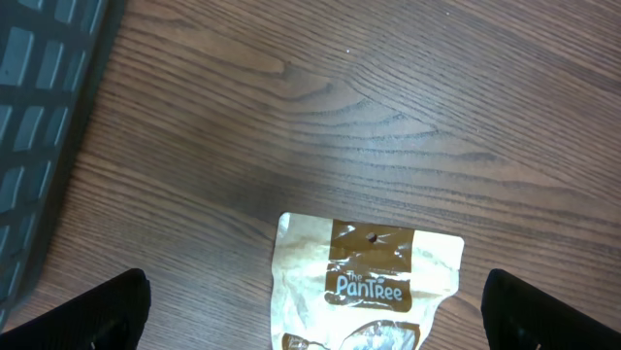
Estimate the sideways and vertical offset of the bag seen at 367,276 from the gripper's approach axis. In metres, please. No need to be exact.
It's 0.05 metres right and 0.12 metres down in the gripper's frame.
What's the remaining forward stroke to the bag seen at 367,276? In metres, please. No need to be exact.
Still 0.13 metres.
